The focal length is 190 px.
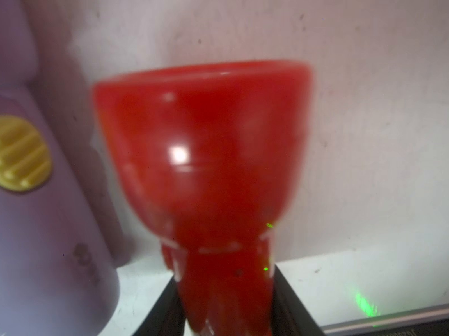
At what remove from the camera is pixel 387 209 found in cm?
9.2

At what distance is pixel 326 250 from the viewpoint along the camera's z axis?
10.1cm

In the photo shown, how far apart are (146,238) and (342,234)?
0.099 metres

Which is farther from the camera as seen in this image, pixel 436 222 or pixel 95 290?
pixel 436 222

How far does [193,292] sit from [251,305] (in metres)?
0.021

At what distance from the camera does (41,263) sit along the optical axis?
5.3cm

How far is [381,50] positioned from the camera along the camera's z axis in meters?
0.063

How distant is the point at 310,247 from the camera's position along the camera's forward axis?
0.099 meters

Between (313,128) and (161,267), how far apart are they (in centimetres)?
9.6

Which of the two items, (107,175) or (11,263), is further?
(107,175)

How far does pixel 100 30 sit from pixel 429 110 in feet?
0.392

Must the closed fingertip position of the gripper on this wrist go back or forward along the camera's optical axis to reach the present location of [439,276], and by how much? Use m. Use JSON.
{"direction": "forward", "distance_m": 0.023}

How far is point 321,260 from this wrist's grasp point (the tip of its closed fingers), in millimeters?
52

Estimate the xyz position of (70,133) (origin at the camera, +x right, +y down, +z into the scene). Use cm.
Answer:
(-5.4, -1.1, 6.8)

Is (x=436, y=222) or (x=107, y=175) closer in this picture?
(x=107, y=175)

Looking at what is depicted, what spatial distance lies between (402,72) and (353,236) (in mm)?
73

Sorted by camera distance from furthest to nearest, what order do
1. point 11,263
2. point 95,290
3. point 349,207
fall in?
1. point 349,207
2. point 95,290
3. point 11,263

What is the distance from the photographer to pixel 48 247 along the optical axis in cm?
5.4

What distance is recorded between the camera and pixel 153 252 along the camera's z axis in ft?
0.309

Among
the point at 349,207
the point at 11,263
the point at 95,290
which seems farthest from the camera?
the point at 349,207

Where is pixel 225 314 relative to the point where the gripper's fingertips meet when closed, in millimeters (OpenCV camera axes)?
(-2, -2, -28)

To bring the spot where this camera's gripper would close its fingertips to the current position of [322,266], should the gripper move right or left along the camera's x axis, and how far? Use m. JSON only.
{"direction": "right", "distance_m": 0.053}

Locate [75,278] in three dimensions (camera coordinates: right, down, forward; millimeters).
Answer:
(-48, 33, 62)

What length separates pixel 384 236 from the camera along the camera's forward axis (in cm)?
9.9

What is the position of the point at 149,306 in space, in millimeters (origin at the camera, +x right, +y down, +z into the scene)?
(-44, 76, 111)

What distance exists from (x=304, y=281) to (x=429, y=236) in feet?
0.236

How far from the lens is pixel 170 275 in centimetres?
10.1
